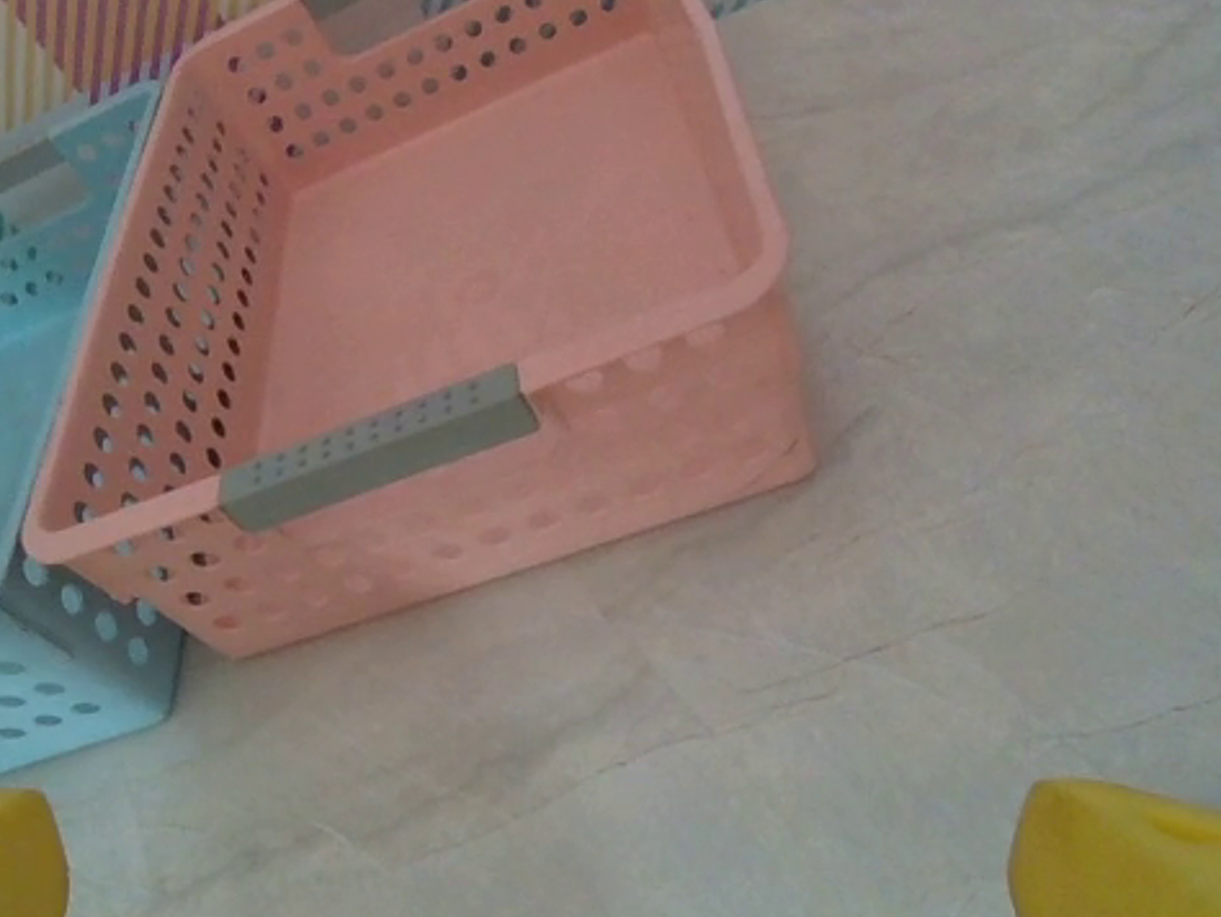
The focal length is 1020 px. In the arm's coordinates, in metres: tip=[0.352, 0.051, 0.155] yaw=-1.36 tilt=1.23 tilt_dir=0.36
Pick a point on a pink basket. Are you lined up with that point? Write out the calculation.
Pink basket: pixel (480, 222)
Where the gripper would land if it went straight down: below the image
Offset right in the image ≈ -0.074 m
Offset up in the image ≈ 0.313 m
Image right, in the arm's axes = (cos(yaw), sin(yaw)) = (cos(-1.36), sin(-1.36)) = (0.209, -0.978)
Image up, in the arm's axes = (-sin(yaw), cos(yaw)) = (0.978, 0.209)
Move = offset right × image right + offset up × image up = -0.074 × (0.209, -0.978) + 0.313 × (0.978, 0.209) = (0.291, 0.138) m
Goal = tip + move = (0.352, 0.051) + (0.291, 0.138) = (0.643, 0.189) m
Distance to move = √(0.291² + 0.138²) = 0.322 m
Lined up (within 0.02 m)? 0.322 ≥ 0.02, so no
